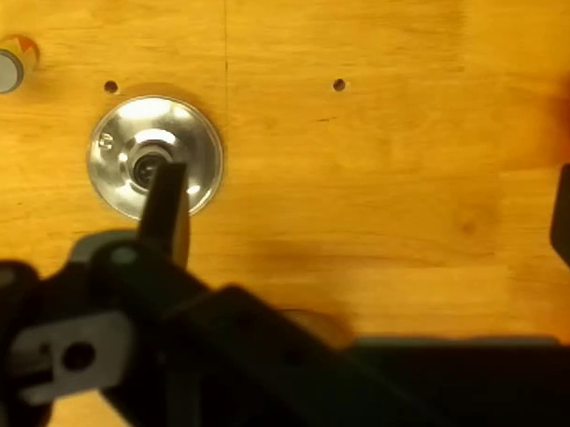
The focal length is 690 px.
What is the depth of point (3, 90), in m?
0.425
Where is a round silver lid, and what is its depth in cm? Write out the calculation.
Location: (154, 131)
Edge pixels: (87, 161), (221, 150)
Size in the image = sqrt((221 - 87)^2 + (161 - 150)^2) = 134 px
Actual size: about 9.3 cm
Distance = focal length * actual size / size in the image = 690 * 9.3 / 134 = 47.9 cm
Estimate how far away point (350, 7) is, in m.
0.467
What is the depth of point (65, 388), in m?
0.113
